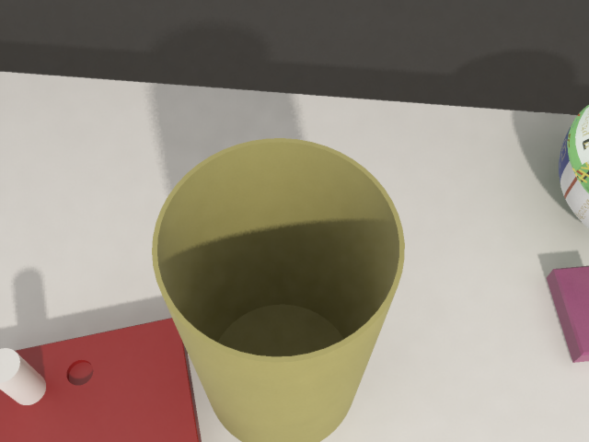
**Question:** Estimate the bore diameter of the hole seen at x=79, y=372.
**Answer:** about 1.2 cm

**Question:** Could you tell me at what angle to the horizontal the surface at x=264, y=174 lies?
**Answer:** about 89 degrees

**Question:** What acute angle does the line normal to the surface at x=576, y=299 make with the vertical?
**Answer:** about 0 degrees

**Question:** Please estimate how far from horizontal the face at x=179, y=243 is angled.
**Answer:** about 89 degrees

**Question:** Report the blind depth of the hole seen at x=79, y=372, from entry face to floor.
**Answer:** about 0.4 cm

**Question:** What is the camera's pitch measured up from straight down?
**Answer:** about 30 degrees

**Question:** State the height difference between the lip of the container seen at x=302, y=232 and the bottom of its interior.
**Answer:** about 13.7 cm

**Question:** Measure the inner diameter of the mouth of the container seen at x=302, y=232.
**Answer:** about 7.6 cm

